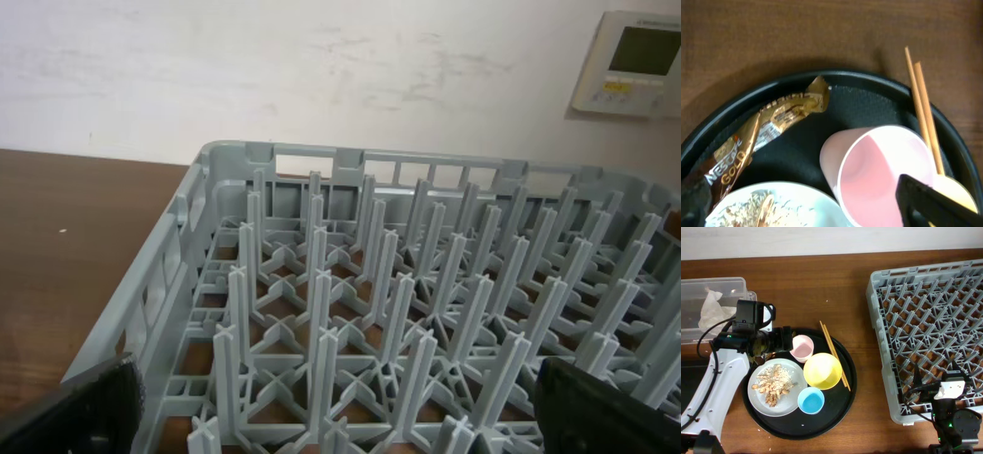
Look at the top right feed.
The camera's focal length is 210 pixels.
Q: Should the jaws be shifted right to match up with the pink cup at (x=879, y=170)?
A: Yes.
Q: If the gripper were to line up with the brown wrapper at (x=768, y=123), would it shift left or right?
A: Left.
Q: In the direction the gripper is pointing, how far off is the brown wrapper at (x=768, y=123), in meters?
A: 0.101 m.
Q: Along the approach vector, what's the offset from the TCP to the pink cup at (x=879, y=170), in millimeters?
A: 82 mm.
